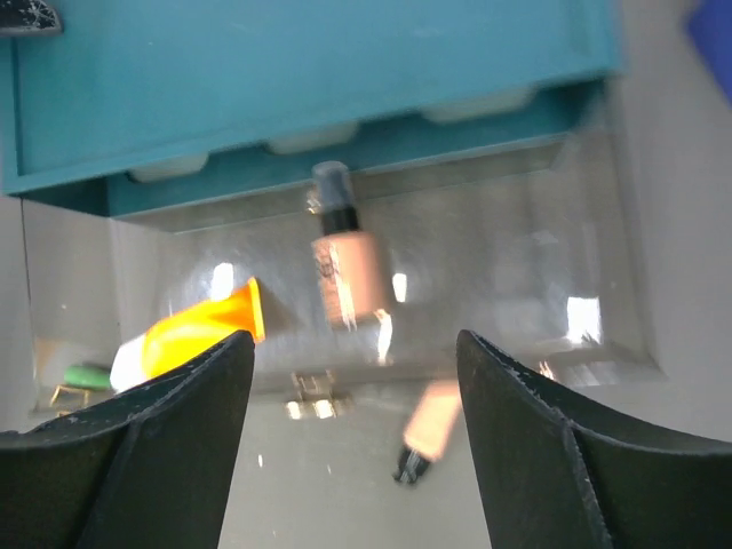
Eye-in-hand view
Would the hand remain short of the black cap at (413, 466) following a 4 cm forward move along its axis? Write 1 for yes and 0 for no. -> 0
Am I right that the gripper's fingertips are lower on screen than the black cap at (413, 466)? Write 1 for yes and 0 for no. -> 0
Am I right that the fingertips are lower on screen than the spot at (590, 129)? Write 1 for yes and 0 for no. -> 1
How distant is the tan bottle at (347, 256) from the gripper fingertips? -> 12.1 cm
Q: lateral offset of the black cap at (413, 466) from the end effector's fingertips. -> right: 3.9 cm
